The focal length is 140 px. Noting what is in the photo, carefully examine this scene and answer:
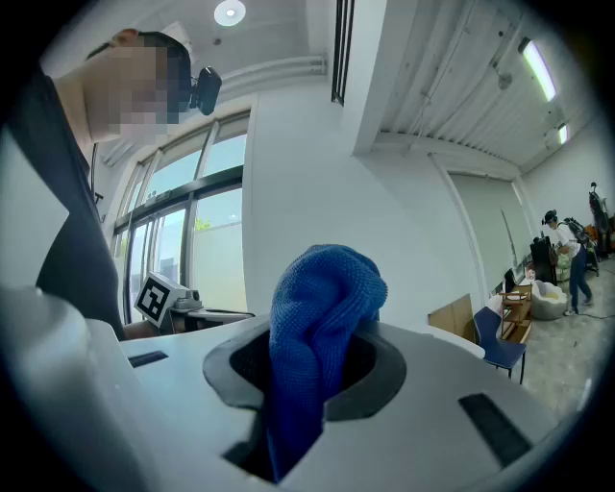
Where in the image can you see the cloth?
(321, 317)

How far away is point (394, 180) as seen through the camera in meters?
1.28

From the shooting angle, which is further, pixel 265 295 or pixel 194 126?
pixel 194 126

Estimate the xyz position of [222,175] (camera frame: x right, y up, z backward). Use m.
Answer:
(-1.097, 0.864, -1.597)

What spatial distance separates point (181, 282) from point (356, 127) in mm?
2427

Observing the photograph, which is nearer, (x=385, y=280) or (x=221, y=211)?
(x=385, y=280)

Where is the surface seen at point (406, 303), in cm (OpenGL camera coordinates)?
(79.9, -48.9, -99.5)

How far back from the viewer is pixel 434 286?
101.5cm

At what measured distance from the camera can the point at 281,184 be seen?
127.7 centimetres

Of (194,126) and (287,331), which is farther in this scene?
(194,126)

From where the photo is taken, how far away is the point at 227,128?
202.6 centimetres

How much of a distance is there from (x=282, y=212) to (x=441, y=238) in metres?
1.53

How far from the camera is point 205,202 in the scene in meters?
1.62

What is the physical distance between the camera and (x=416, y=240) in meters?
1.12

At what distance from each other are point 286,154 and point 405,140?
4.482 feet

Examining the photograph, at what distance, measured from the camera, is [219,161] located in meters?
1.79

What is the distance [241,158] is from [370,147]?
165.8 centimetres

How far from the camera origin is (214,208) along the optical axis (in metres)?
1.59
